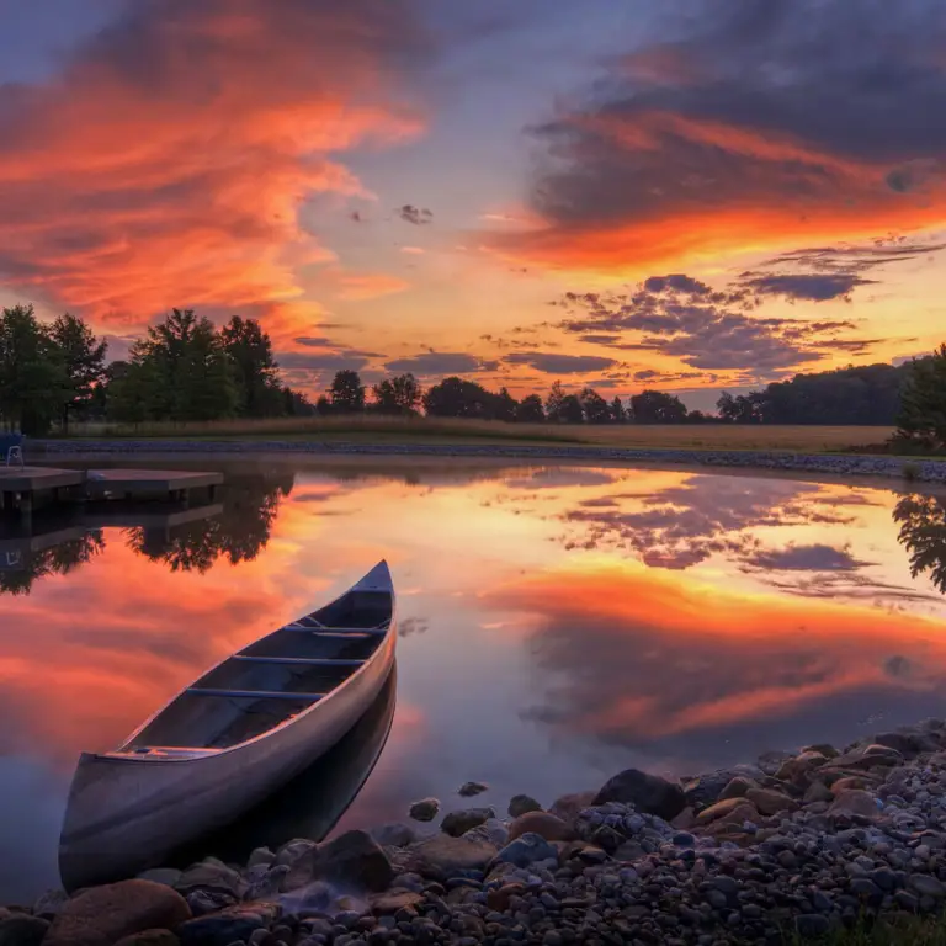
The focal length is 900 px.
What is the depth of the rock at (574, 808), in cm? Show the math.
Opposite edges: (595, 792), (569, 824)
Physical span: about 26.7 cm
Span in the image = sqrt((595 - 569)^2 + (824 - 792)^2) = 41 px
Distance from the camera = focal length * physical span / span in the image = 900 * 26.7 / 41 = 586.1 cm
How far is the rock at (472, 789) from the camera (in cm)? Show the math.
Opposite edges: (457, 792), (487, 786)
Physical span: about 20.5 cm
Span in the image = sqrt((487 - 457)^2 + (792 - 786)^2) = 31 px
Distance from the camera = focal length * physical span / span in the image = 900 * 20.5 / 31 = 595.2 cm
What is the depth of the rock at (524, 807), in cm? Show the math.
Opposite edges: (507, 813), (540, 804)
Physical span: about 21.6 cm
Span in the image = sqrt((540 - 507)^2 + (813 - 804)^2) = 34 px
Distance from the camera = focal length * physical span / span in the image = 900 * 21.6 / 34 = 571.8 cm
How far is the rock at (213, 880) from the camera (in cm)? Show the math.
Opposite edges: (176, 882), (244, 887)
Physical span: about 35.6 cm
Span in the image = sqrt((244 - 176)^2 + (887 - 882)^2) = 68 px
Distance from the camera = focal length * physical span / span in the image = 900 * 35.6 / 68 = 471.2 cm
